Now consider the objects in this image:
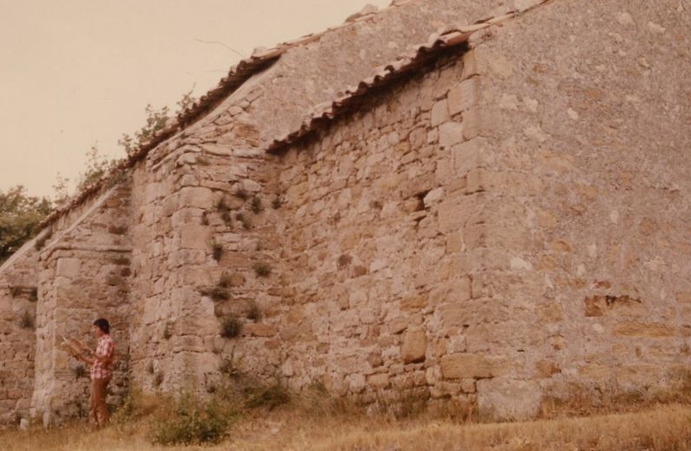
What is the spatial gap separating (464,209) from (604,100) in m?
2.17

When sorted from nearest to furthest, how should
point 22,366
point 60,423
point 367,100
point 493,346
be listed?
1. point 493,346
2. point 367,100
3. point 60,423
4. point 22,366

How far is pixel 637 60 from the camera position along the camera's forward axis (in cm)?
1050

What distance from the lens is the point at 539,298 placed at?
9181 millimetres

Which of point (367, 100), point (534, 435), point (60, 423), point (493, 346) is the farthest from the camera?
point (60, 423)

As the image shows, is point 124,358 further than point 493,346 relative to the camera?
Yes

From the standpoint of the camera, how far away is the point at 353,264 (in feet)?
37.1

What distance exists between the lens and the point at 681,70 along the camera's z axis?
10.8m

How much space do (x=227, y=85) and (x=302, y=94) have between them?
141cm

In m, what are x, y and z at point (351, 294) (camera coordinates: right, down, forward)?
(0.07, 0.81, 11.27)

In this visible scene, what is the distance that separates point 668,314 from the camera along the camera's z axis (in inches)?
393

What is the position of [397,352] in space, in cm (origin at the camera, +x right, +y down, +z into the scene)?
(56, 137, 1024)

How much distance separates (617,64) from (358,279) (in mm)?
3825

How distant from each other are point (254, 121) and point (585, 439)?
24.3ft

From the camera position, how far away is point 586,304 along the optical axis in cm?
946

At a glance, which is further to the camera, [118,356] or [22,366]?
[22,366]

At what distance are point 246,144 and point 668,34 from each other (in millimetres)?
5647

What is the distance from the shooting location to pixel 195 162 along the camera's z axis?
12470 mm

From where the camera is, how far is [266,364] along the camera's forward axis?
1234 centimetres

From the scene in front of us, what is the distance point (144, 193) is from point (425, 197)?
6.21m

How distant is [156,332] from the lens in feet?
41.6

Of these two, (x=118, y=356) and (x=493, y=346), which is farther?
(x=118, y=356)

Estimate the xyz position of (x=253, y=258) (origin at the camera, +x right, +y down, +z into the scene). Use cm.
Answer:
(-121, 44, 1259)
